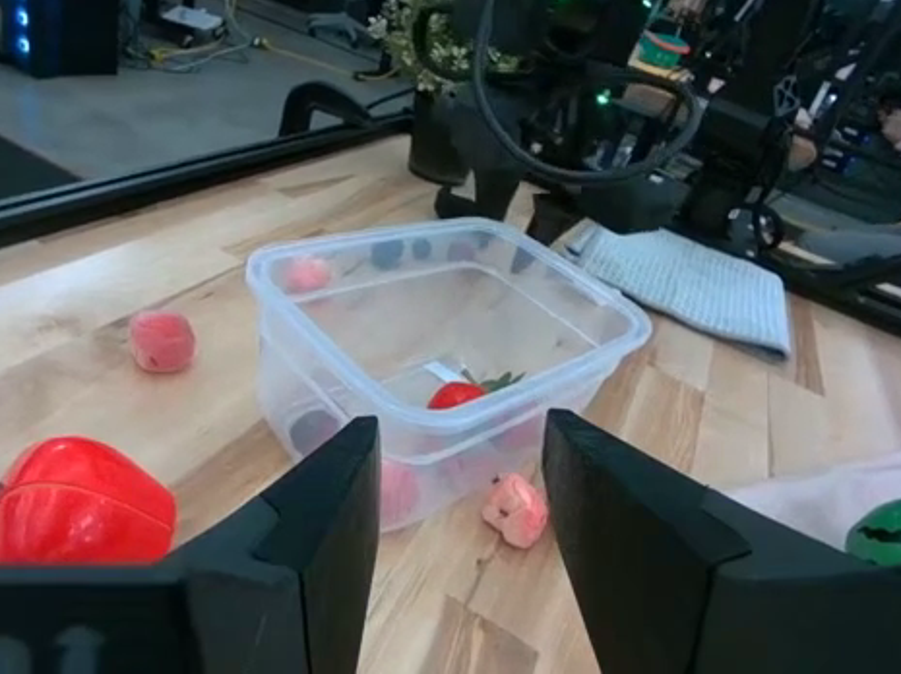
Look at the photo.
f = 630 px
[request] Where along the depth axis is the pink berry at pixel 159,336, counting from the camera? No need to be exact.
[reply] 30 cm
[request] Can I get the width of the pink berry at pixel 159,336? No need to be exact.
[reply] 3 cm
